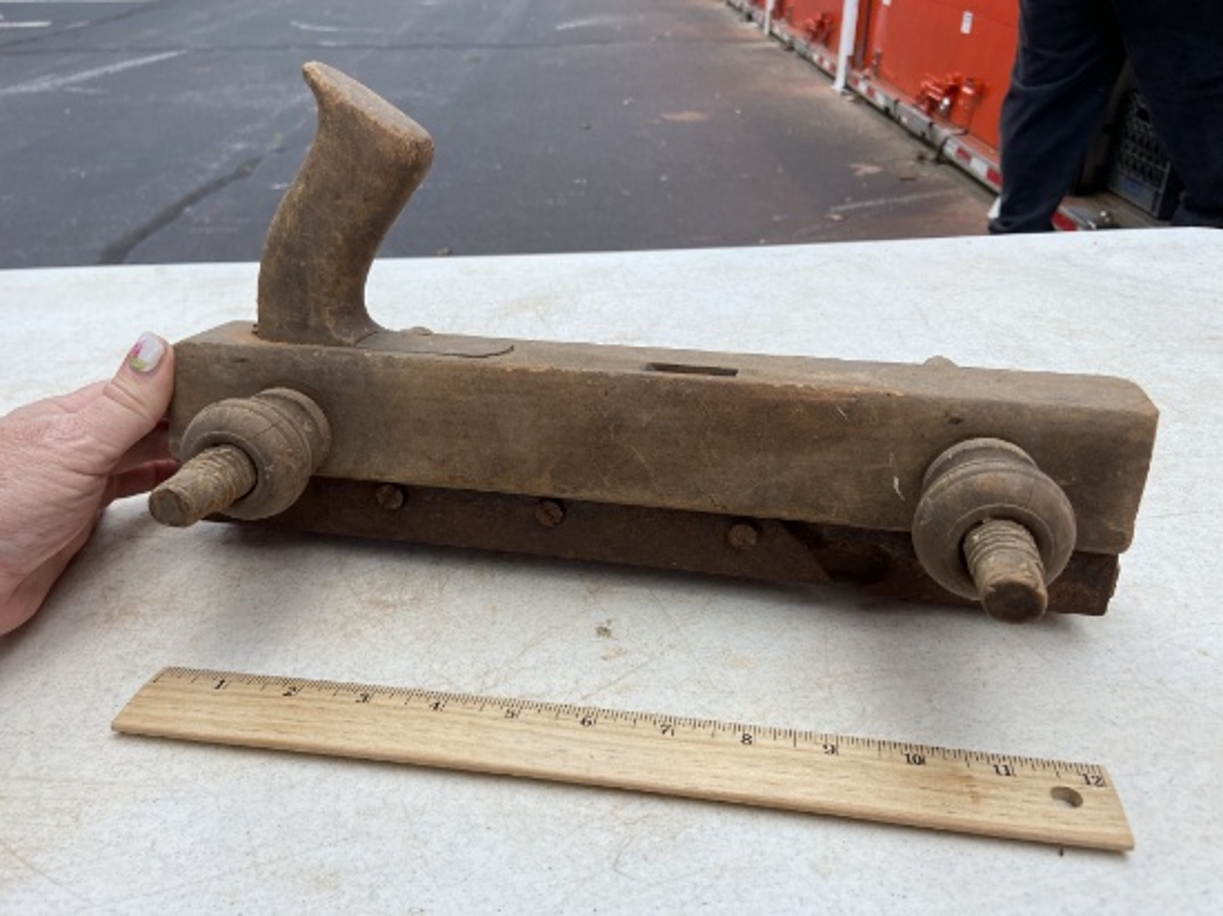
width across the curved handle top ... 4.0 cm
true length of the wooden ruler ... 31.1 cm
estimated depth of the wooden ruler ... 46.7 cm
lens-to-threaded wooden screw arm near x=245, y=459 distance ... 50.0 cm
camera range to the curved handle top ... 53.5 cm
real distance the curved handle top near x=339, y=214 to the wooden ruler near x=639, y=757 ... 22.1 cm
